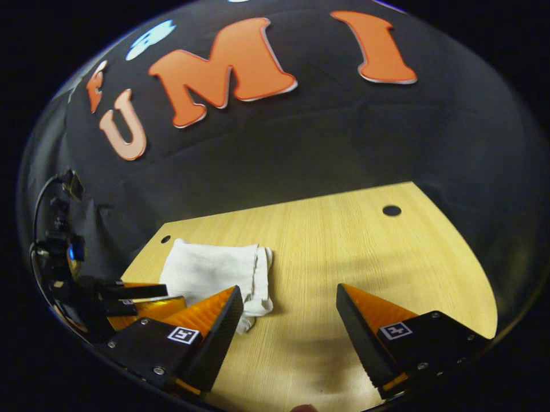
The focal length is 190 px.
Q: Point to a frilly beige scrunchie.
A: not in frame
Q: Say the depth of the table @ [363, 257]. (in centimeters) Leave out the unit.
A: 33.6
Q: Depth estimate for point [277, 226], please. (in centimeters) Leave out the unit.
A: 53.3
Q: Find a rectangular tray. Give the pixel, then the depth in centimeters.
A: no rectangular tray in this image
